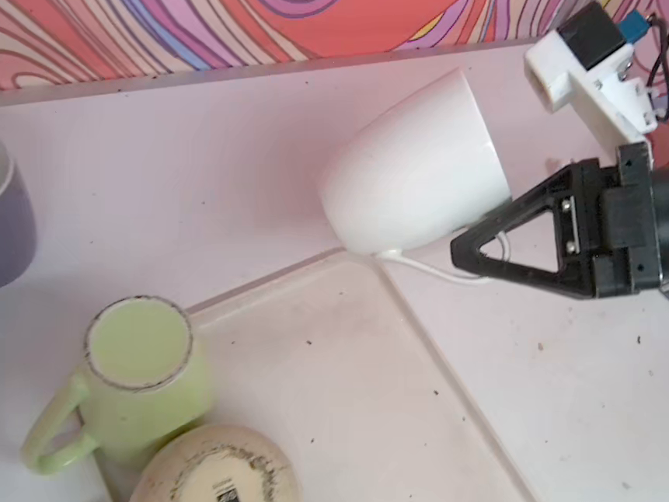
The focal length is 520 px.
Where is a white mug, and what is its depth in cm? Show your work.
Location: (412, 182)
Edges: (335, 231), (498, 161)
Span in the image = sqrt((498 - 335)**2 + (231 - 161)**2) = 177 px
Real span ~ 9.9 cm
Depth = focal length * real span / span in the image = 520 * 9.9 / 177 = 29.1 cm
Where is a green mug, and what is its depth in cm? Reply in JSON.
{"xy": [137, 389], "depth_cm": 28.1}
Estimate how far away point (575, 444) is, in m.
0.468
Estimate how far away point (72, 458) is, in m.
0.336
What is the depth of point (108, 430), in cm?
30.5
